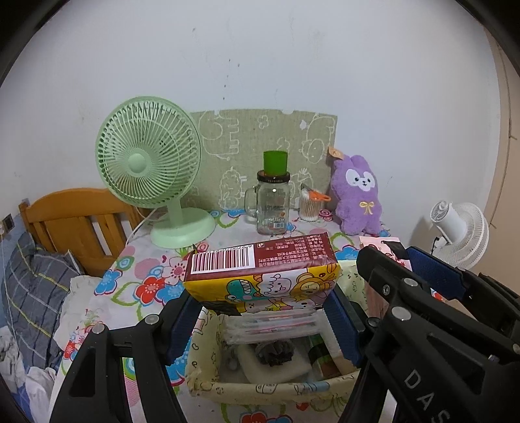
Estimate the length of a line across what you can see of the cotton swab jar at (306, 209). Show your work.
Physical span ≈ 8.8 cm
Opposite edges: (302, 220), (316, 190)
Span in the image = √((316 - 302)² + (220 - 190)²) = 33 px
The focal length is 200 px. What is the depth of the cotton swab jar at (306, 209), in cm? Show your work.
Depth = focal length · physical span / span in the image = 200 · 8.8 / 33 = 53.3 cm
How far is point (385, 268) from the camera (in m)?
0.09
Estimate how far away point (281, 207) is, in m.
0.43
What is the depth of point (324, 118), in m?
0.46
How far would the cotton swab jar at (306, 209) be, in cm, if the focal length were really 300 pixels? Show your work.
Depth = focal length · physical span / span in the image = 300 · 8.8 / 33 = 80.0 cm
